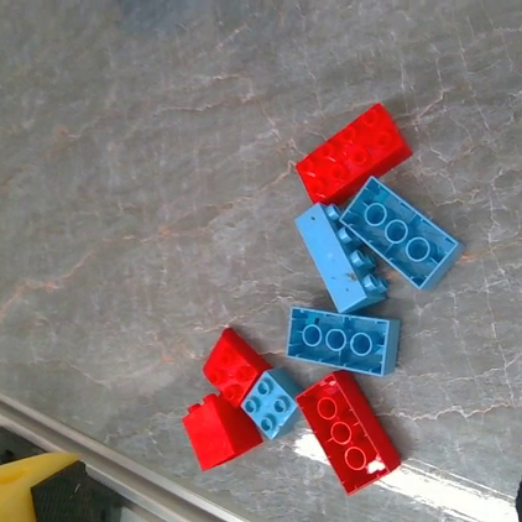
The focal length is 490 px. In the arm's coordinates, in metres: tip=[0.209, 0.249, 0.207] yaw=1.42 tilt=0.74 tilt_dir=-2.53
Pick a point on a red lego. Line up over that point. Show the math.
Red lego: at (367, 147)
Where the gripper would land: (494, 375)
Error right in the picture ≈ -0.062 m
Error up in the picture ≈ 0.129 m
Picture right, in the arm's axes = (cos(yaw), sin(yaw)) = (cos(1.42), sin(1.42)) = (0.150, 0.989)
Picture up, in the arm's axes = (-sin(yaw), cos(yaw)) = (-0.989, 0.150)
Move = error right × picture right + error up × picture up = -0.062 × (0.150, 0.989) + 0.129 × (-0.989, 0.150) = (-0.137, -0.042) m
Target = tip + move = (0.209, 0.249) + (-0.137, -0.042) = (0.072, 0.207) m
Distance to move = √((-0.137)² + (-0.042)²) = 0.143 m
Lined up already (within 0.02 m)? 0.143 ≥ 0.02, so no
